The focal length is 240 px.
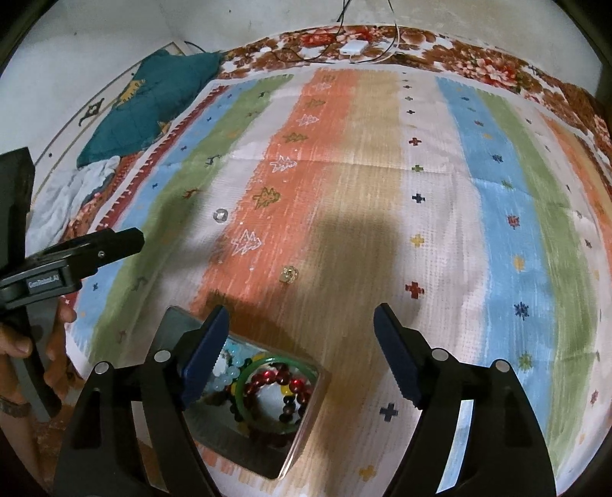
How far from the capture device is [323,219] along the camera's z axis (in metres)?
0.27

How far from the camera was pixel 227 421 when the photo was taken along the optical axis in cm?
17.1

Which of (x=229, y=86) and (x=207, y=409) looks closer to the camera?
(x=207, y=409)

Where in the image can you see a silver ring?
(220,215)

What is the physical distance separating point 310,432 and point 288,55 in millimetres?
947

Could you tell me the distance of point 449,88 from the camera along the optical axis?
0.38 m

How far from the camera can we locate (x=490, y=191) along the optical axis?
0.763 ft

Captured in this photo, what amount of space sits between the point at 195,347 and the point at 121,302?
292 millimetres

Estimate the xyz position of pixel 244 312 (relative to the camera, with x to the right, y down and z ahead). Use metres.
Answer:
(-0.062, 0.062, 0.228)

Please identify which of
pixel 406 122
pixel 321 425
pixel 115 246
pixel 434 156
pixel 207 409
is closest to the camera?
pixel 115 246

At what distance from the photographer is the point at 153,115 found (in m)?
0.49

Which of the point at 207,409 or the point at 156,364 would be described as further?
the point at 207,409

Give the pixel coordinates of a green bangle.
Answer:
(268, 363)

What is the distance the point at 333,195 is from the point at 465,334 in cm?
21.4

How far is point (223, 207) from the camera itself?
30.8cm

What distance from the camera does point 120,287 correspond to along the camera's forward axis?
0.28 metres

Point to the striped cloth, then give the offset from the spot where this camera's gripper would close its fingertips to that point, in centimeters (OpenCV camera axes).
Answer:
(478, 229), offset (19.6, -6.0, 8.4)

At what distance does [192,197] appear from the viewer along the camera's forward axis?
334mm

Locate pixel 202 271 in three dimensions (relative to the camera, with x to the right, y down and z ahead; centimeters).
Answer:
(-12.1, 2.5, 26.1)

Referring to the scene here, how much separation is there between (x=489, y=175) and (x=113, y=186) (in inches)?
30.84

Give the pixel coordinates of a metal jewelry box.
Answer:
(306, 432)
